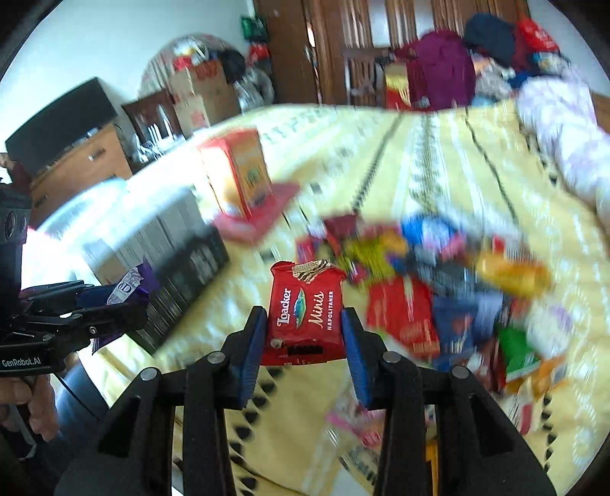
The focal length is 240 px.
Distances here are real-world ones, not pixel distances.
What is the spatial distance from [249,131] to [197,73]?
5.339ft

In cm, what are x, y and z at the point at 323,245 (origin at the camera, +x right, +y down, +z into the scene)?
(2.8, -1.2, 32.6)

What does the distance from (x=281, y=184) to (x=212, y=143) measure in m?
0.187

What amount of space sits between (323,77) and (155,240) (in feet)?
6.933

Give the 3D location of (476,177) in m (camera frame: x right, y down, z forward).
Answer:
(0.414, -0.183, 0.429)

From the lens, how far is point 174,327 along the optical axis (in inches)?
10.38

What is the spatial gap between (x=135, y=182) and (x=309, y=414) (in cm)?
88.9

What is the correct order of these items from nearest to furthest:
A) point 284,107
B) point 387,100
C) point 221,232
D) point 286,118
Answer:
point 221,232, point 286,118, point 284,107, point 387,100

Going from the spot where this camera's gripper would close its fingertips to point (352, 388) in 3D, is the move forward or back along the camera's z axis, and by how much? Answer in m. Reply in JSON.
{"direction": "forward", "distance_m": 0.060}

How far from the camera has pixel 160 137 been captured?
131.2 centimetres

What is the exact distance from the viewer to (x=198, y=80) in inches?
49.82

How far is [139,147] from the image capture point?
119.9cm

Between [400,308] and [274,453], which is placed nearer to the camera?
[274,453]

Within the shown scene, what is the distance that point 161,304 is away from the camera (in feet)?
0.795

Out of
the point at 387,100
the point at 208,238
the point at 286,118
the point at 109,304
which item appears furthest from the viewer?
the point at 387,100

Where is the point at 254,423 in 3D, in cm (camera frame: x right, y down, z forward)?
(-4.5, 15.4, 17.0)

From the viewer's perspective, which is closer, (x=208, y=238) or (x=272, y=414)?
(x=272, y=414)

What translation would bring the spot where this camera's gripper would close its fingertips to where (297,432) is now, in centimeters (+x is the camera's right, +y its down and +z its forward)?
(-0.6, 11.9, 3.2)

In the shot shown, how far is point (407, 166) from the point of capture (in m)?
0.499

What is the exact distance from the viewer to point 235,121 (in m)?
1.026

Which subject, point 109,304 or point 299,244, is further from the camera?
point 299,244

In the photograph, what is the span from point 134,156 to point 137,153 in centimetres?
2.5

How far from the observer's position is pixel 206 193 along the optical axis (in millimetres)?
509

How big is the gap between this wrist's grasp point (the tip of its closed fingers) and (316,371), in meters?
0.118

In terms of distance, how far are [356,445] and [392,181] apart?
18.33 inches

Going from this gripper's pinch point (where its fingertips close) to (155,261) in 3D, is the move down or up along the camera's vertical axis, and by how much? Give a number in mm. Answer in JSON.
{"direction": "up", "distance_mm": 28}

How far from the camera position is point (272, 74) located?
6.972 ft
